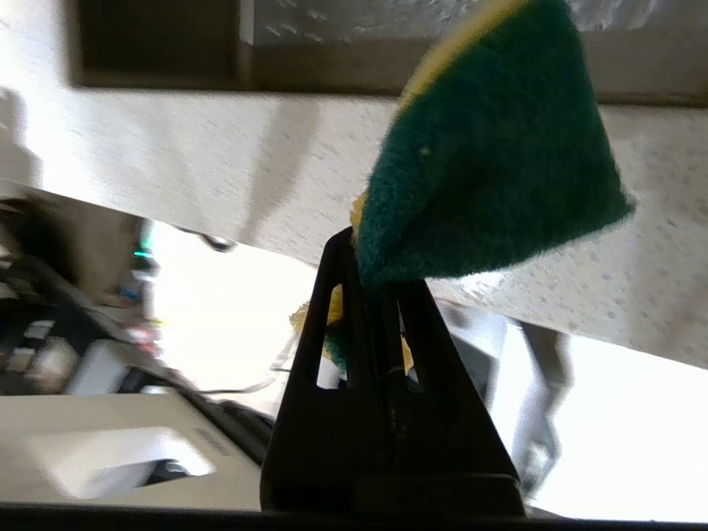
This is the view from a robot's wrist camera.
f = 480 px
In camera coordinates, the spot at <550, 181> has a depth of 11.1 cm.
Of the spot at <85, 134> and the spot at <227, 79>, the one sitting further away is the spot at <227, 79>.
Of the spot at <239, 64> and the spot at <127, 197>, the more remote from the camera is the spot at <239, 64>.
